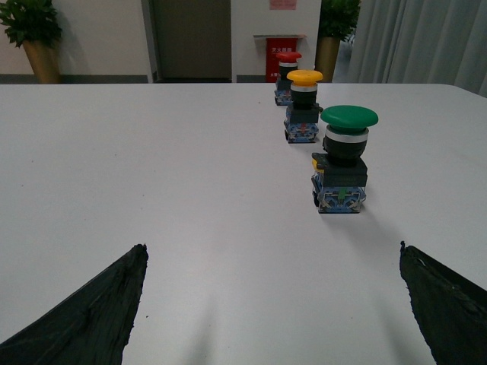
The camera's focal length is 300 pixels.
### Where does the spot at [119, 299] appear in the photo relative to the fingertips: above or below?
below

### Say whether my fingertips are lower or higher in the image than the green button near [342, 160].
lower

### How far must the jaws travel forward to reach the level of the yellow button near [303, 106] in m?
0.259

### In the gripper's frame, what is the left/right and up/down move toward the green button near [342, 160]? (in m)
0.063 right, then 0.023 down

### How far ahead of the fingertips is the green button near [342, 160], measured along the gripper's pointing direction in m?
0.123

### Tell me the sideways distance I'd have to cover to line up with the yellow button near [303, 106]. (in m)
0.058 right

